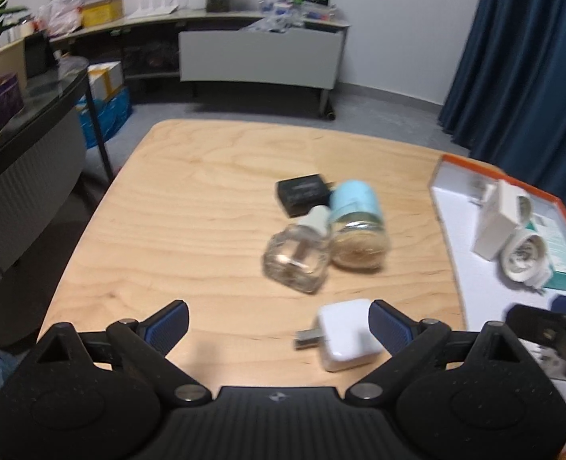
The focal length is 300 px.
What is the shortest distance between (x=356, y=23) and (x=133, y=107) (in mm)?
1172

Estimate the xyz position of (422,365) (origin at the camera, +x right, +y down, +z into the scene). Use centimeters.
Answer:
(3.9, 3.8, 7.1)

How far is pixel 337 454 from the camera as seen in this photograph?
1.60 inches

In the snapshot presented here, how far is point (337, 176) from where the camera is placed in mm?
327

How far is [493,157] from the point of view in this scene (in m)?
1.11

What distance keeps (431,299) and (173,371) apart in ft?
0.73

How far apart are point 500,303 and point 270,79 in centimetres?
105.1

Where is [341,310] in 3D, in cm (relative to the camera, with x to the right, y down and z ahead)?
(3.8, 5.1, 18.6)

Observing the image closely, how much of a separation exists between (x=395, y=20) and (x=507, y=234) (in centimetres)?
147.1

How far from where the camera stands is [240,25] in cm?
94.8

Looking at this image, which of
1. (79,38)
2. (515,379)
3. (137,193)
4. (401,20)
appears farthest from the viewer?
(401,20)

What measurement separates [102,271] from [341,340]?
18.6 cm

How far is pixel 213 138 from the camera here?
0.36 m

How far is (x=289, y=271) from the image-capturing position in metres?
0.21

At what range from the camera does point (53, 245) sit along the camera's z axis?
0.63 meters

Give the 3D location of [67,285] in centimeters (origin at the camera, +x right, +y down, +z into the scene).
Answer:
(-17.6, 4.4, 19.5)

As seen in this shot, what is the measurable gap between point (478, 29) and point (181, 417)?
1.69 m

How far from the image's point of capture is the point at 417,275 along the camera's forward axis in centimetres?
24.4

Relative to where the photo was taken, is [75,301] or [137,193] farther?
[137,193]

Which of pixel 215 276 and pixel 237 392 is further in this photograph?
pixel 215 276

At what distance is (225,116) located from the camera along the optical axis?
117.5 cm

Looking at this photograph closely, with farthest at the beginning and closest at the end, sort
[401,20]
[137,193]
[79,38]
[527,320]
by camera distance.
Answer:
[401,20] → [79,38] → [137,193] → [527,320]

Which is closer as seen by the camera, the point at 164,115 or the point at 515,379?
the point at 515,379
